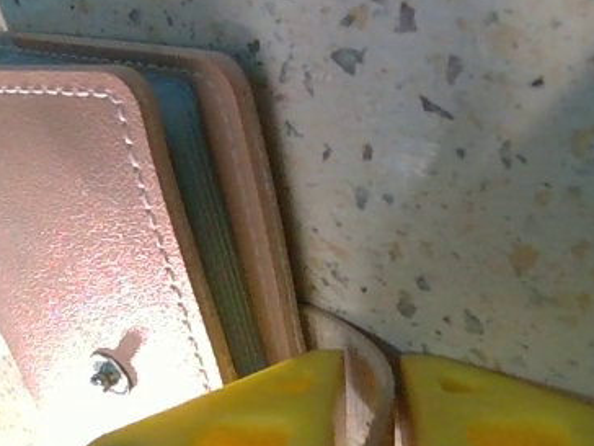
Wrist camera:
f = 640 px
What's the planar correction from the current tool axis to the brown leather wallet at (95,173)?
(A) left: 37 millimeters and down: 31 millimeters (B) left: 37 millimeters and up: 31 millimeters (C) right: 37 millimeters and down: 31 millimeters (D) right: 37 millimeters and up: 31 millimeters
B
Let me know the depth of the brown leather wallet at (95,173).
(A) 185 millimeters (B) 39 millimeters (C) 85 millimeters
C
